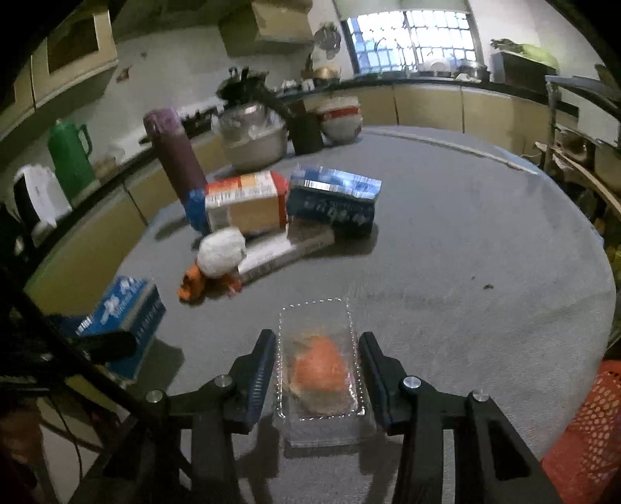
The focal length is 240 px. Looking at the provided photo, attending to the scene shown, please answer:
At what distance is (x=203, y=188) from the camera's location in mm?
376

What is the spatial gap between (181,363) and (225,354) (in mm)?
48

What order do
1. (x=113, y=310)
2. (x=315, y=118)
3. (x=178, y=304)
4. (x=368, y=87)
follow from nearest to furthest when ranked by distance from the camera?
(x=113, y=310) → (x=178, y=304) → (x=315, y=118) → (x=368, y=87)

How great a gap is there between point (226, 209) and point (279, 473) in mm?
222

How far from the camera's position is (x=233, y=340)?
18.3 centimetres

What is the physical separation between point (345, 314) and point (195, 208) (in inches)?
9.78

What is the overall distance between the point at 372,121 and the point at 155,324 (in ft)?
5.241

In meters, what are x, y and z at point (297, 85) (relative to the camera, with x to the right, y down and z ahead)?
(-0.129, -1.440, 1.409)

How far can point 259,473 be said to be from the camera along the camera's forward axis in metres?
0.104

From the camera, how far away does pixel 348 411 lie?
0.086 metres

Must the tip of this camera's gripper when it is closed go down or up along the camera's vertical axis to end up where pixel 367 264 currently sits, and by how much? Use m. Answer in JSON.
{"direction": "up", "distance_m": 0.044}

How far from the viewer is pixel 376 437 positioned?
0.109m

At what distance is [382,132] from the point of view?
0.549 meters

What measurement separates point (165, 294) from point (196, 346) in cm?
11.1

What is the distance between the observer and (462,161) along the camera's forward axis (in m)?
0.335

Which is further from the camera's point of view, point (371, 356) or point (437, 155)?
point (437, 155)

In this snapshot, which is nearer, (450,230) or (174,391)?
(174,391)

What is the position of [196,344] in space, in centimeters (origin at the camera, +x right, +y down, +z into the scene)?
(-10.4, 6.3, 18.7)

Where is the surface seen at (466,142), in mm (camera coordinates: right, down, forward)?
(349, -301, 405)

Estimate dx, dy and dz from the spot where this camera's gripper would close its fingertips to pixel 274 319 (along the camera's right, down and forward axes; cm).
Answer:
(-3.3, 0.0, 6.0)

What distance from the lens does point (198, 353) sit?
0.180m

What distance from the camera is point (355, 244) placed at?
0.233 m

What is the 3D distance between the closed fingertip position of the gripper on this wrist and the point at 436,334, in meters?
0.084

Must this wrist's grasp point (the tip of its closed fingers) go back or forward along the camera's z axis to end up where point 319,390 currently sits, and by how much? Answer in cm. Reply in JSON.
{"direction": "back", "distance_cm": 3.4}

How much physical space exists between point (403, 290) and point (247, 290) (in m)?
0.141

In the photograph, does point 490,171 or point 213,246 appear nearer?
point 213,246

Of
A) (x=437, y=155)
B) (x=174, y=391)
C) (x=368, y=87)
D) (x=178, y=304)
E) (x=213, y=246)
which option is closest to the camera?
(x=174, y=391)
